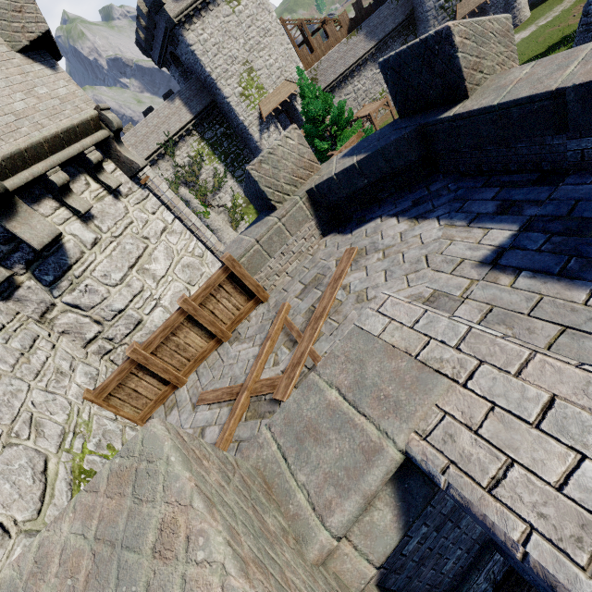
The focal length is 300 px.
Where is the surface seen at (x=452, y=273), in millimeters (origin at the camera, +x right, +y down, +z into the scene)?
(1993, -288, 3762)

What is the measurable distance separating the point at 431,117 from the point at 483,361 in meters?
4.38

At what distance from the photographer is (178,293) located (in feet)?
24.2

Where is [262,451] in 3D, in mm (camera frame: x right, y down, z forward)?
(-265, 1225, 2326)

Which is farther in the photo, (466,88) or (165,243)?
(165,243)

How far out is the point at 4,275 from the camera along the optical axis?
16.7ft

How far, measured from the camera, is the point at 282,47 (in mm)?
31484

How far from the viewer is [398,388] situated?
6.64 feet

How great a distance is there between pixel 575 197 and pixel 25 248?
8.29 m

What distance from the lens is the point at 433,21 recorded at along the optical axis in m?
34.9

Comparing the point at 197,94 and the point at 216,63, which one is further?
the point at 197,94

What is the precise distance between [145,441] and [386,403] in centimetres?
148

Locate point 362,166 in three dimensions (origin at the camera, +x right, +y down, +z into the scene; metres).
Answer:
(1.20, -2.35, 5.39)

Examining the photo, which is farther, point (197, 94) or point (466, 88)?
point (197, 94)

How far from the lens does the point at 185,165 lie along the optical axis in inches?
1297

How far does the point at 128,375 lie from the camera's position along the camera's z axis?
525 centimetres

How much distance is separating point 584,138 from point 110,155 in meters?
8.58

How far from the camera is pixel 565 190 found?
3594 mm

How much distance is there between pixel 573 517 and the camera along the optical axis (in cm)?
124

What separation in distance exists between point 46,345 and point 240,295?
3.54 meters

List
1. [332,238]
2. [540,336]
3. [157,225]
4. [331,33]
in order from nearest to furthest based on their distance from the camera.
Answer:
[540,336], [332,238], [157,225], [331,33]

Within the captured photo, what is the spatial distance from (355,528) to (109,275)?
632 centimetres

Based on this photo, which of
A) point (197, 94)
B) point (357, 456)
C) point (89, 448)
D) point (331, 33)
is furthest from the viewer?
point (331, 33)
